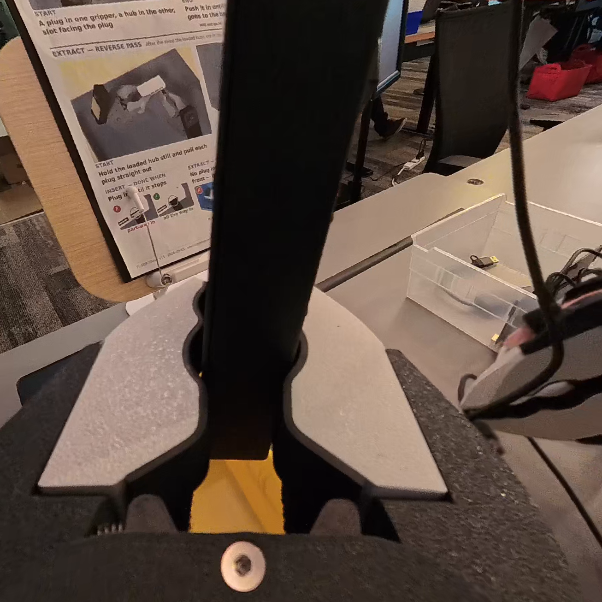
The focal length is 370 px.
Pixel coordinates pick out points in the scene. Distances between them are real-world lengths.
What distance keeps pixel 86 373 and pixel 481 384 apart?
0.844ft

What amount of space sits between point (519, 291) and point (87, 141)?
1.504 feet

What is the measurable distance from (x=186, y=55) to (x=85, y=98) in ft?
0.359

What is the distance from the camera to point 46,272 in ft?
5.816

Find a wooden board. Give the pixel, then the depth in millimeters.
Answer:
(34, 140), 283 millimeters

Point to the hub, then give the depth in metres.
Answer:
[289,103], 0.054 metres

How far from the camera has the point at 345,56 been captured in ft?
0.170

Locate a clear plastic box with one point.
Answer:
[476,246]

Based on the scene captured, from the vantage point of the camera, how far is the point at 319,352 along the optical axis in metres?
0.094

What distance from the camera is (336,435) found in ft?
0.240

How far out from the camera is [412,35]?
2.216m

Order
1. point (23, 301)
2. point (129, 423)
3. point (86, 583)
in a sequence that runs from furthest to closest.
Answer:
point (23, 301) > point (129, 423) > point (86, 583)

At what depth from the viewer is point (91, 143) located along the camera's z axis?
30.9 cm

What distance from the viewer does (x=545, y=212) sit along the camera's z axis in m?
0.587

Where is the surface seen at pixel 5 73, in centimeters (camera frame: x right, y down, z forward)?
(-23.4, -18.0, 26.4)

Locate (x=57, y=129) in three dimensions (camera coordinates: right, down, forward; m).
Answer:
(-0.210, -0.147, 0.292)

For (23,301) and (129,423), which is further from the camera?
(23,301)

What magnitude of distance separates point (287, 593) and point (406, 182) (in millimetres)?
940

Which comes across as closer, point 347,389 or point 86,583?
point 86,583

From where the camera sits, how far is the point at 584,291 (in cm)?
29.4
